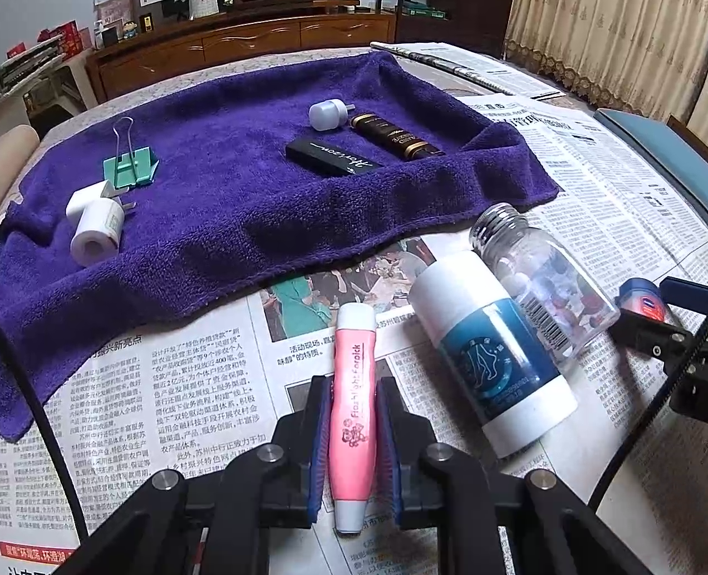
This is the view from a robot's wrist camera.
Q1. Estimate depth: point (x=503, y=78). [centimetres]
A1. Point (x=503, y=78) has a depth from the camera of 40.9 centimetres.

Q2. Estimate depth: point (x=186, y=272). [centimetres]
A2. Point (x=186, y=272) has a depth from the camera of 13.1 centimetres.

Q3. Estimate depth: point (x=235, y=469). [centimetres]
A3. Point (x=235, y=469) has a depth from the camera of 6.6 centimetres.

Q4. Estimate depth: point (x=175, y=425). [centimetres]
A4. Point (x=175, y=425) has a depth from the camera of 11.4 centimetres.

